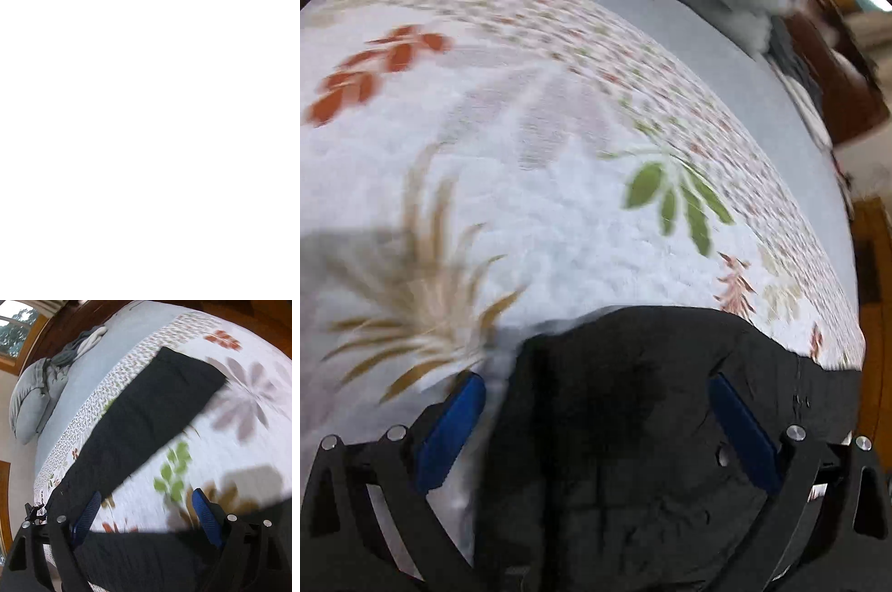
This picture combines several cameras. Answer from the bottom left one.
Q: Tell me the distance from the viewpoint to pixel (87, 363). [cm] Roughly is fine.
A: Estimated at 69 centimetres.
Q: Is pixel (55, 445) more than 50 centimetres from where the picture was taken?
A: yes
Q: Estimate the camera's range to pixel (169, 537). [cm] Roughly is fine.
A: Roughly 17 centimetres from the viewpoint.
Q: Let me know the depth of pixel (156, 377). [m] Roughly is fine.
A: Maybe 0.26 metres.
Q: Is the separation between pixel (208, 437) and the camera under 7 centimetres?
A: no
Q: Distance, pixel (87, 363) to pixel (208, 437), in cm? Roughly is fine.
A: About 85 centimetres, straight-line.
